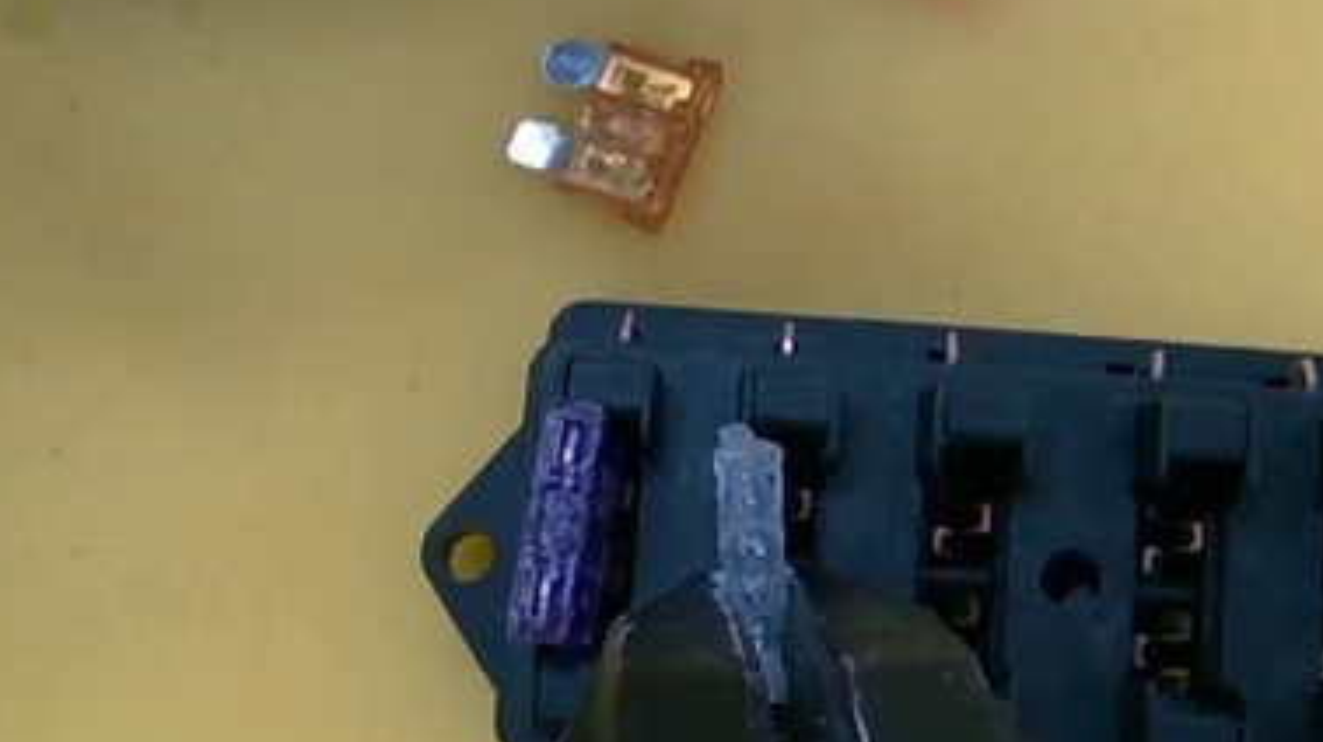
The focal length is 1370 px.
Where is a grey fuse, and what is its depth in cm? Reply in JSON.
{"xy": [747, 533], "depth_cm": 10.3}
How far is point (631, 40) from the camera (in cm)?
14.3
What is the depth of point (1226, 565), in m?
0.120
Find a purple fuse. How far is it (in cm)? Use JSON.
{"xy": [561, 533], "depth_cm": 12.1}
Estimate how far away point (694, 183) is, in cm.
14.1
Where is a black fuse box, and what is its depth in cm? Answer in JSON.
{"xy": [1156, 610], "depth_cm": 12.2}
